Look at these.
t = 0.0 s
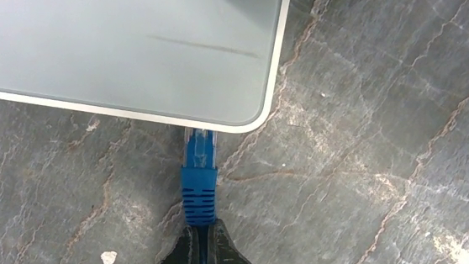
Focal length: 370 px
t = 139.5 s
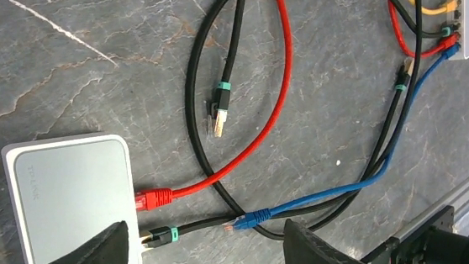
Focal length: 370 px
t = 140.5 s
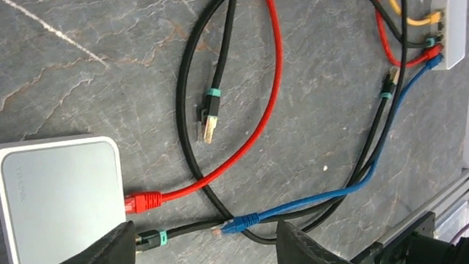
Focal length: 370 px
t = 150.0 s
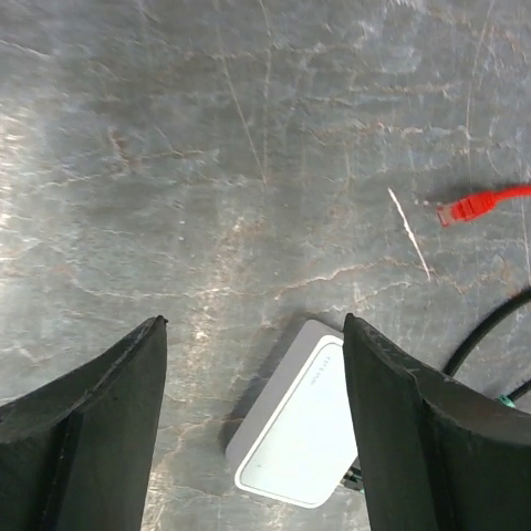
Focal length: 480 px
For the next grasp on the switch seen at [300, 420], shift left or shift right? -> Right
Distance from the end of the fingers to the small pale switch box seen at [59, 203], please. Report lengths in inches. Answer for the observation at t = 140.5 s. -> 4.3 inches
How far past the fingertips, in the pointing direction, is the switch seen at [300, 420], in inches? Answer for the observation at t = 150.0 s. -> 1.0 inches
